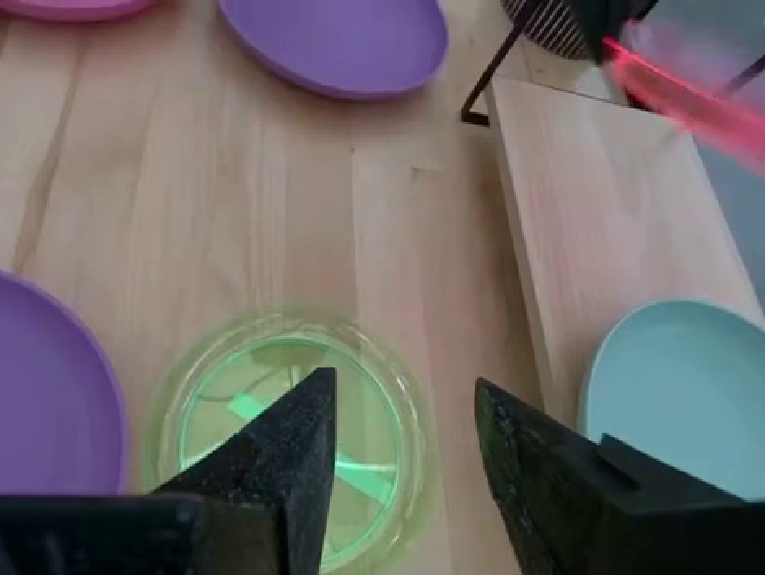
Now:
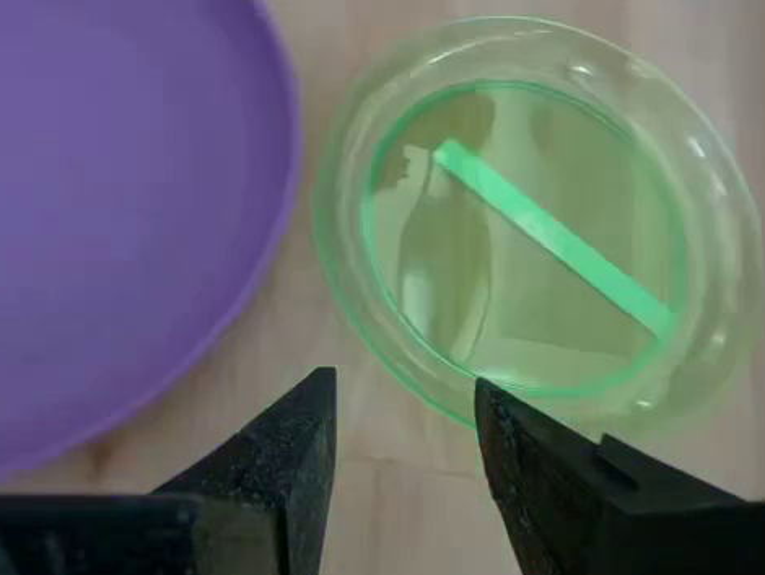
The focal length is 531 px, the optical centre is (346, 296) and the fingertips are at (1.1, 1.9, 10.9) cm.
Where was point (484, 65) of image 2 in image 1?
[257, 335]
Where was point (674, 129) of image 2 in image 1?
[388, 371]
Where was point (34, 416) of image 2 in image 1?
out of view
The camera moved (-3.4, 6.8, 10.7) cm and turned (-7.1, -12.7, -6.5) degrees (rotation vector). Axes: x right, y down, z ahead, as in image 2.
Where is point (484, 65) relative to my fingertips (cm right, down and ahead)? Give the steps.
In image 1: (257, 335)
Lens distortion: small
Without the rotation = (257, 335) rotated by (7.1, 12.7, 6.5) degrees = (375, 265)
Shift in y = 265 - 65 = 200 px
Pixels from centre = 265 - 296 = -31 px
Depth = (focal length * move down - pixels from centre * move ahead) / shift = (531 * 6.8 - (-31) * 10.7) / 200 = (3610.8 - (-331.7)) / 200 = 3942.5 / 200 = 19.7 cm
Right of the camera = (x - centre x) * depth / focal length = (484 - 346) * 19.7 / 531 = 5.1 cm
Down from the camera = (y - centre y) * depth / focal length = (65 - 296) * 19.7 / 531 = -8.6 cm
Offset = (right, down, depth) - fingertips = (5.1, -8.6, 19.7) - (1.1, 1.9, 10.9) = (4.0, -10.5, 8.8) cm
Is that point where the fingertips would close? no
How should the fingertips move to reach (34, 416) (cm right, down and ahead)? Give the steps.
In image 1: out of view, so can't triangulate
Estimated depth: about 13.3 cm
Right of the camera = (x - centre x) * depth / focal length = (34 - 346) * 13.3 / 531 = -7.8 cm
Down from the camera = (y - centre y) * depth / focal length = (416 - 296) * 13.3 / 531 = 3.0 cm
Offset = (right, down, depth) - fingertips = (-7.8, 3.0, 13.3) - (1.1, 1.9, 10.9) = (-8.9, 1.1, 2.4) cm
Is that point where the fingertips would close? no
